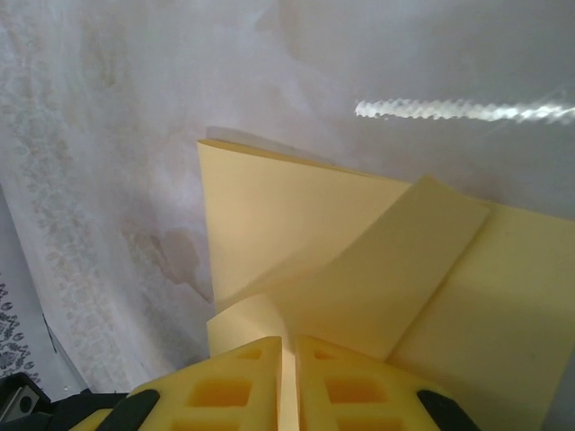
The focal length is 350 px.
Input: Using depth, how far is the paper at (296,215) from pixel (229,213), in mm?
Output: Approximately 28 millimetres.
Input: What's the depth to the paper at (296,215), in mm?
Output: Approximately 87 millimetres.
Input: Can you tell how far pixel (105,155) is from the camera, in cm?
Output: Approximately 17.0 centimetres.
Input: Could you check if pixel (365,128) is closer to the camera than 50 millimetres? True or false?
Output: False.
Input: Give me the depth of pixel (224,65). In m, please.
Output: Approximately 0.092 metres.
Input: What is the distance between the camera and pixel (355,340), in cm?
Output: Approximately 8.4 centimetres.
